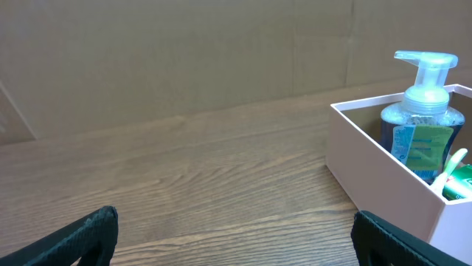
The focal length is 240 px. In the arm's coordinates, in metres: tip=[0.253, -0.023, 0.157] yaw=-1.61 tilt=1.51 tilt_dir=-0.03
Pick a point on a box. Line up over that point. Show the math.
Box: pixel (386, 189)
Where the gripper would land: below the image
Offset right in the image ≈ 0.136 m
Offset up in the image ≈ 0.110 m
Image right, in the arm's axes = (cos(yaw), sin(yaw)) = (cos(-1.61), sin(-1.61)) = (-0.039, -0.999)
Image up, in the arm's axes = (-sin(yaw), cos(yaw)) = (0.999, -0.039)
Move = offset right × image right + offset up × image up = 0.136 × (-0.039, -0.999) + 0.110 × (0.999, -0.039) = (0.105, -0.140) m
Target = tip + move = (0.253, -0.023) + (0.105, -0.140) = (0.358, -0.163) m
Length of the move = √(0.105² + (-0.140)²) = 0.175 m
Lined up before moving (within 0.02 m)? 0.175 ≥ 0.02, so no
